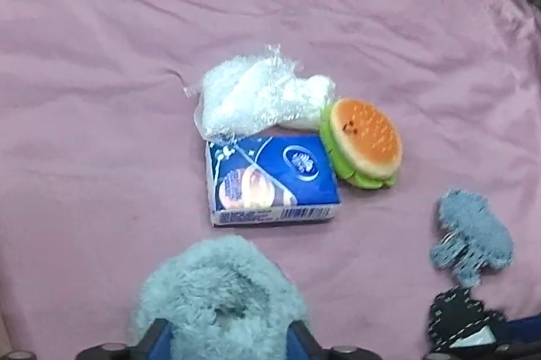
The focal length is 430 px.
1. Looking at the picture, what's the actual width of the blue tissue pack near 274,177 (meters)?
To grasp the blue tissue pack near 274,177, the gripper must open about 0.075 m.
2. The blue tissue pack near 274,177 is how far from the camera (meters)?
The blue tissue pack near 274,177 sits 0.240 m from the camera.
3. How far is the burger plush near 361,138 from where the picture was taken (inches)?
The burger plush near 361,138 sits 9.8 in from the camera.
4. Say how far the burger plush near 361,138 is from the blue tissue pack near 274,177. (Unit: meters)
Straight-line distance, the burger plush near 361,138 to the blue tissue pack near 274,177: 0.060 m.
